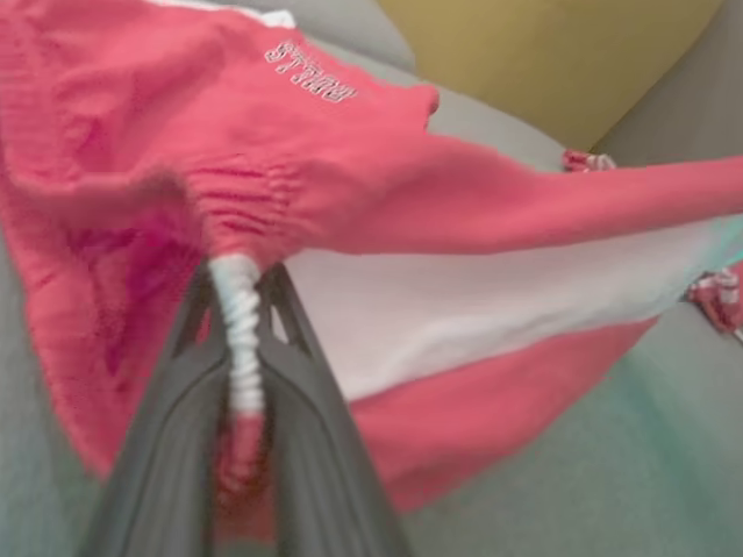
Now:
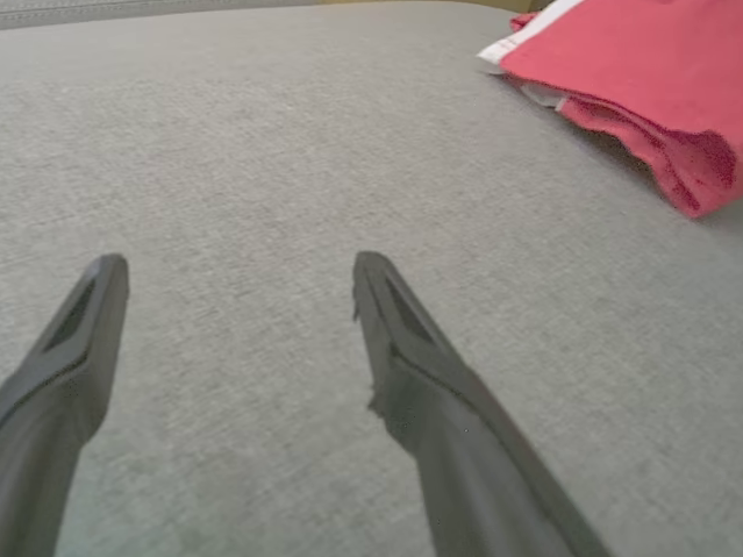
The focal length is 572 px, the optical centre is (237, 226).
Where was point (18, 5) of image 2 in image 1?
out of view
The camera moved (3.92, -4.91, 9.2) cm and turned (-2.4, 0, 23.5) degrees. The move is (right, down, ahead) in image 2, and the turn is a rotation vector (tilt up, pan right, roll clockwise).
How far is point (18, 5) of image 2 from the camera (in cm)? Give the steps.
In image 1: out of view, so can't triangulate
Depth by eye: about 47.5 cm
